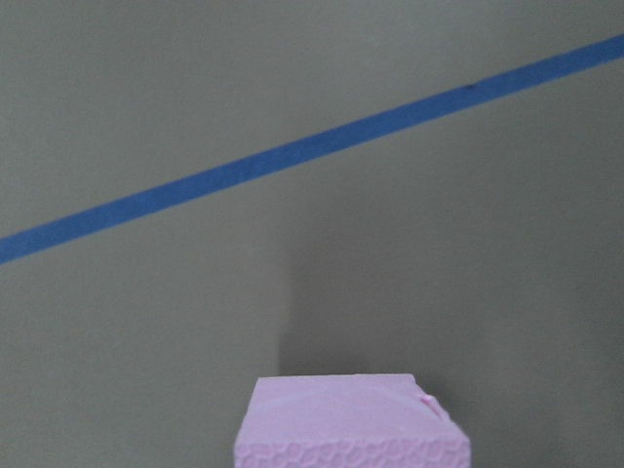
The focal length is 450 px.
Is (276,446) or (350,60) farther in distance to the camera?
(350,60)

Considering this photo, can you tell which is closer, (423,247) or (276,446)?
(276,446)

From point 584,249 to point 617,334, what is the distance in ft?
0.135

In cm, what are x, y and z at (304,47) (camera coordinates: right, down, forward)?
(-0.3, -8.4, 20.2)

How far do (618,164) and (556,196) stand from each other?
34 mm

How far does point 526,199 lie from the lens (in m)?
0.204

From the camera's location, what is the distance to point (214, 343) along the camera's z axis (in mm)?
193

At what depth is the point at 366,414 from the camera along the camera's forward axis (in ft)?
0.440

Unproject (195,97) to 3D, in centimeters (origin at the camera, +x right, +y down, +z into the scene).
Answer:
(-5.1, -6.1, 19.8)

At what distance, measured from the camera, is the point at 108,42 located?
0.647 feet

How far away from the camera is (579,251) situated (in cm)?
20.4

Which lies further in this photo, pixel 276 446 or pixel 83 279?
pixel 83 279

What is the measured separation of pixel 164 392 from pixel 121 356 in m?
0.024

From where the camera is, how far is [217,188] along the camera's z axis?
19.7cm

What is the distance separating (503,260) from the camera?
202mm

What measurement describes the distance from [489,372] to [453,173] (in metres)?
0.090

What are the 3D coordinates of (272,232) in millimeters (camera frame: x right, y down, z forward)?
(-17, -1, 197)

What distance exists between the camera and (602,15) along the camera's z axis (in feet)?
0.688

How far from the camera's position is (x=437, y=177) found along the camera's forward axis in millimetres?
202

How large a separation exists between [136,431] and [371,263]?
12.2cm

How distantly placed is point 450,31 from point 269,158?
101mm
